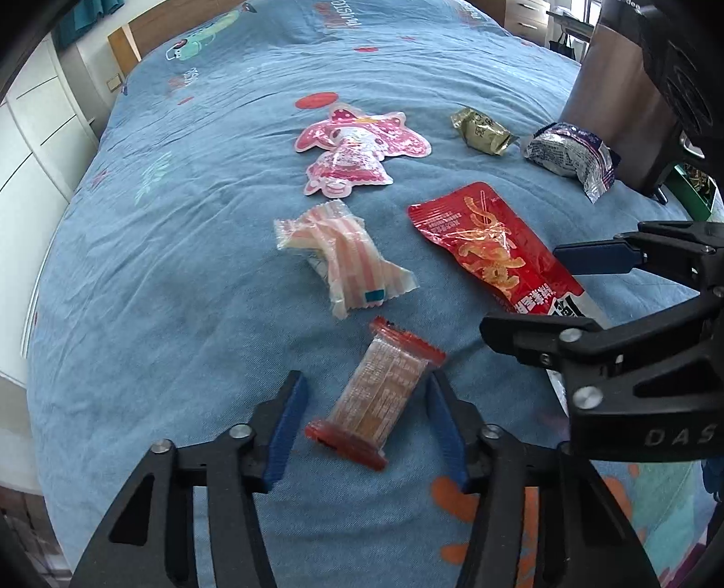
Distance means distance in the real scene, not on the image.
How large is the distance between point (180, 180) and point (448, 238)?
0.236m

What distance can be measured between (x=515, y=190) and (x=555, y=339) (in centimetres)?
12.6

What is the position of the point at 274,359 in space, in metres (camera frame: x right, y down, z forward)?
(-0.039, 0.029, 0.119)

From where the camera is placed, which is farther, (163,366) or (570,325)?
(163,366)

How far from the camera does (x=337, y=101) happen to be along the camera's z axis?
22.8cm

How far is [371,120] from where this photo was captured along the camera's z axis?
0.202 m

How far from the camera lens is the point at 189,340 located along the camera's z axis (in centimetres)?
12.9

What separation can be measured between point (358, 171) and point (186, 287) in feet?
0.422

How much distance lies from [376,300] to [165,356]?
12.1 centimetres

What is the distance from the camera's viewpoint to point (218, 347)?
12.5 centimetres

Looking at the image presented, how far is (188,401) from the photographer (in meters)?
0.114

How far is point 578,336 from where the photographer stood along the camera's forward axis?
6.5cm

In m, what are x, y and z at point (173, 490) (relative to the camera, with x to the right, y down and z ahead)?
(-0.050, 0.051, 0.048)

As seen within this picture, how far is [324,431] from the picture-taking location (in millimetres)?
99

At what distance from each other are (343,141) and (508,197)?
0.118m

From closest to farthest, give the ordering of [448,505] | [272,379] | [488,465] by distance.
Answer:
[488,465] < [448,505] < [272,379]

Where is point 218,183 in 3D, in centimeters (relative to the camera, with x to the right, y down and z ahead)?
(-11.2, -8.7, 18.6)

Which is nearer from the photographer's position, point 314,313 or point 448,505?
point 448,505

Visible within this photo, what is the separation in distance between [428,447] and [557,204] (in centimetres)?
17.1

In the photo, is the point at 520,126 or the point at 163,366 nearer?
the point at 163,366

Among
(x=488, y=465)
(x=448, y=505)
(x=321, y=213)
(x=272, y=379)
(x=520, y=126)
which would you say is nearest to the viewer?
(x=488, y=465)

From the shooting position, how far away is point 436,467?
3.63 inches

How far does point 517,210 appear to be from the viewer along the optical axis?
149 millimetres
